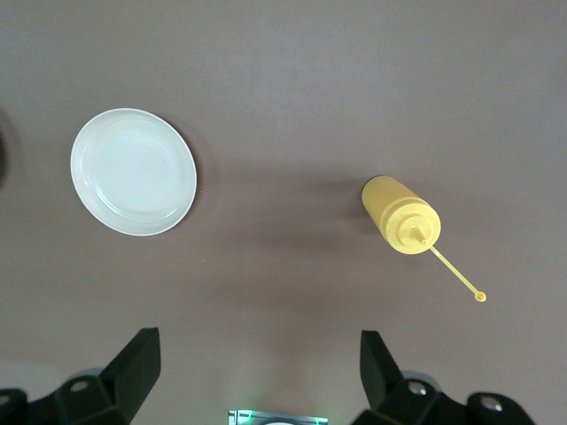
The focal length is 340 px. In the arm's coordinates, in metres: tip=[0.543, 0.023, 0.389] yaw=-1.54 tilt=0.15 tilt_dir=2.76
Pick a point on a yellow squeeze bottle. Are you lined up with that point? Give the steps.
Yellow squeeze bottle: pixel (408, 223)
Where the gripper would land: (291, 189)
Gap right in the picture ~ 0.135 m
Gap up in the picture ~ -0.007 m
Picture right, in the arm's axes = (cos(yaw), sin(yaw)) = (cos(-1.54), sin(-1.54)) = (0.031, -1.000)
Picture up, in the arm's axes = (-sin(yaw), cos(yaw)) = (1.000, 0.031)
Move = gap right * picture right + gap up * picture up = 0.135 * (0.031, -1.000) + (-0.007) * (1.000, 0.031) = (-0.003, -0.135) m
New position = tip + move = (0.543, 0.023) + (-0.003, -0.135) = (0.540, -0.112) m
Length of the move = sqrt((-0.003)**2 + (-0.135)**2) = 0.135 m
Lined up (within 0.02 m)? 0.135 >= 0.02, so no
